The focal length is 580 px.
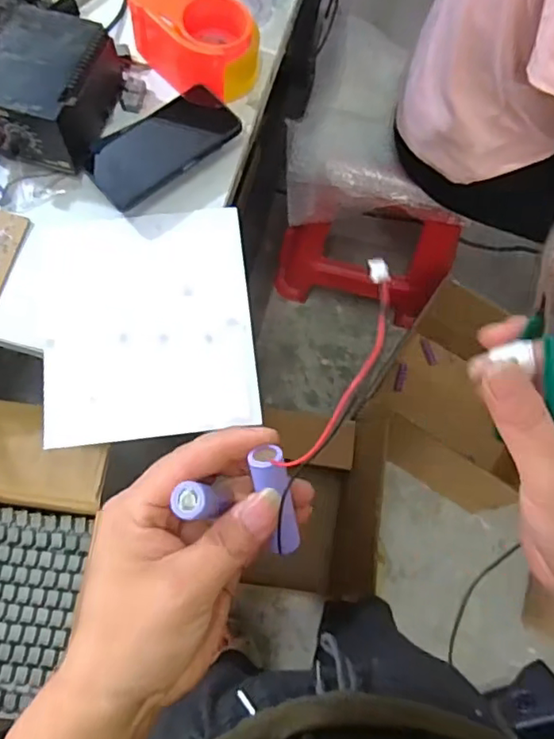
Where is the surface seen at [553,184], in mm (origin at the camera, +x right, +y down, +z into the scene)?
(434, -290, 925)

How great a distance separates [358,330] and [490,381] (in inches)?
50.33

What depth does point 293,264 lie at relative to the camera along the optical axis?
4.674ft

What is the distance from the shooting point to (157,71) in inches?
26.75

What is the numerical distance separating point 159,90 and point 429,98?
1.286 ft

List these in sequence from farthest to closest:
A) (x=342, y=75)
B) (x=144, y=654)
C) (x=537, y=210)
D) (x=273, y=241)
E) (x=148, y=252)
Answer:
(x=273, y=241) > (x=342, y=75) > (x=537, y=210) > (x=148, y=252) > (x=144, y=654)

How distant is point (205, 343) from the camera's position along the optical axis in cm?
58.2

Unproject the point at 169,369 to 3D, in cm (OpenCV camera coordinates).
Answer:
(-10.8, 0.0, 57.5)

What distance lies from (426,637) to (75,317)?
1045mm

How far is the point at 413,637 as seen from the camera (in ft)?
4.09

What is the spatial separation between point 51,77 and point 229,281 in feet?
0.89

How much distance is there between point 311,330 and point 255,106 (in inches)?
34.20

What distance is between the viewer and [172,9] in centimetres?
61.6

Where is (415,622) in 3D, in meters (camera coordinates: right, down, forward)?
(0.297, 0.545, 1.256)

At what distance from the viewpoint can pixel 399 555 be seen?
127.9 cm

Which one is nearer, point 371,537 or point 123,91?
point 123,91

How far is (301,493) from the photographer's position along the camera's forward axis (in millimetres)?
248

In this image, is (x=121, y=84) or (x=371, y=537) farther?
(x=371, y=537)

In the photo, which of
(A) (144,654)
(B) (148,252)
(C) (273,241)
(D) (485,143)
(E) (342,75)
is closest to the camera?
(A) (144,654)

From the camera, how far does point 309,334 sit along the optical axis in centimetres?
151.2

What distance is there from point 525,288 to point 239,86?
882mm

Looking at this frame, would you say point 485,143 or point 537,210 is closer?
point 485,143

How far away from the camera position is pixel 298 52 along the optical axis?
137.8 centimetres
